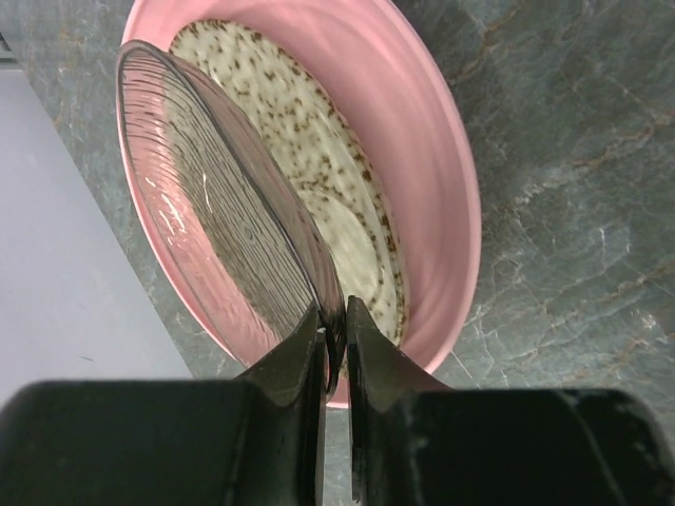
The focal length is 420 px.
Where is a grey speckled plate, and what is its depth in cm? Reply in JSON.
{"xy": [317, 179], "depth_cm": 17.3}
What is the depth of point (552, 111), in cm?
12.4
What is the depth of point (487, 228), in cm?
15.0
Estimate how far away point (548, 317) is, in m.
0.15
